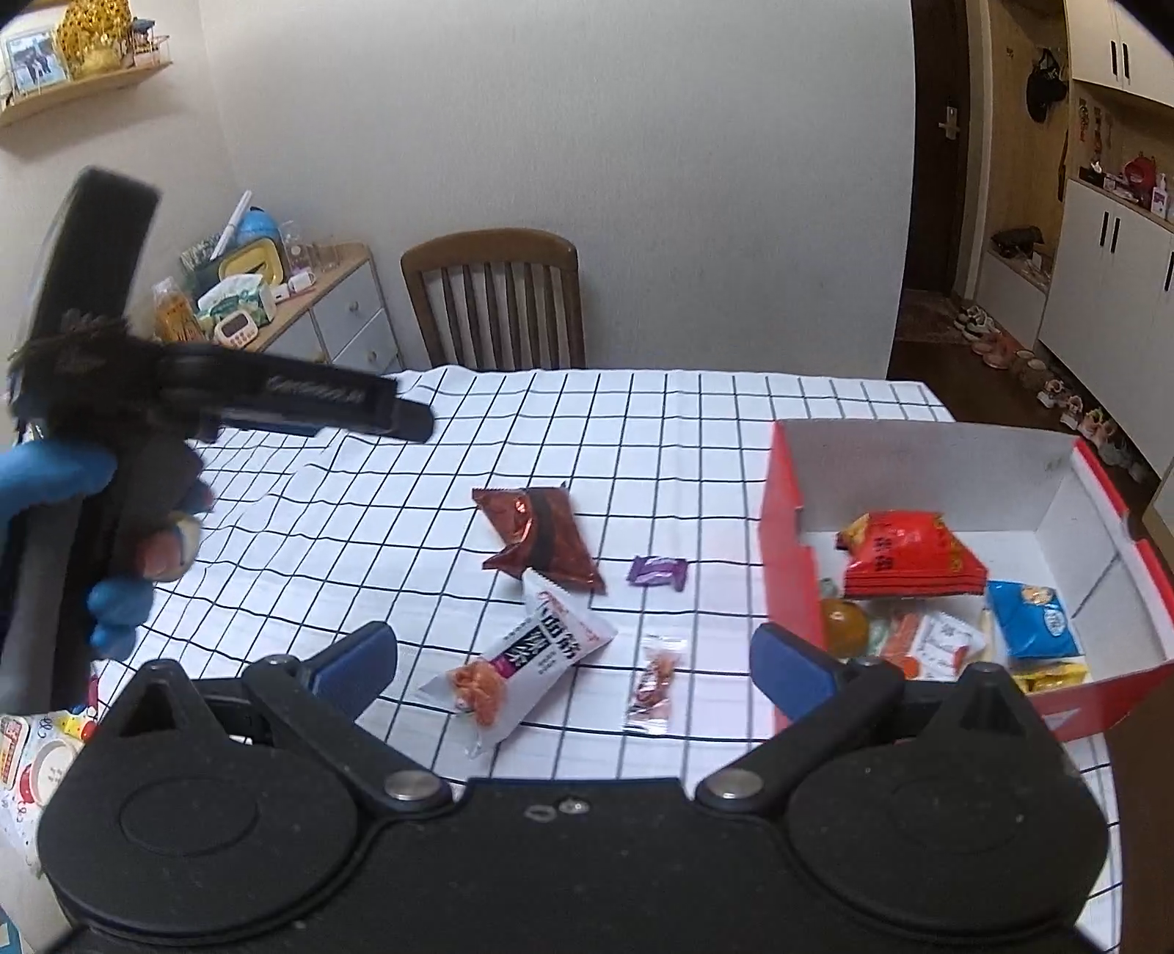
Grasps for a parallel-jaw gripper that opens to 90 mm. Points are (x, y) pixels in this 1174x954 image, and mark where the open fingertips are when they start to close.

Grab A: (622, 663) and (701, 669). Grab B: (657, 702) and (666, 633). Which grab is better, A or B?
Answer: A

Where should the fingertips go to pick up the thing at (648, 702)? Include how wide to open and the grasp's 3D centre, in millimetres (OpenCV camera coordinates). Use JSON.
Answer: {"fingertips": [[620, 676], [690, 688]], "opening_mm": 43, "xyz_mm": [47, 110, 317]}

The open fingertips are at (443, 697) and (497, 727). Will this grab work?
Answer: No

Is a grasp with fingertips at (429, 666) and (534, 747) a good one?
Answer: Yes

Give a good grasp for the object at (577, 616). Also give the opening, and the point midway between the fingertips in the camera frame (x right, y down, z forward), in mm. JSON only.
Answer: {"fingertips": [[475, 650], [587, 707]], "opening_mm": 81, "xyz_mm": [-28, 105, 309]}

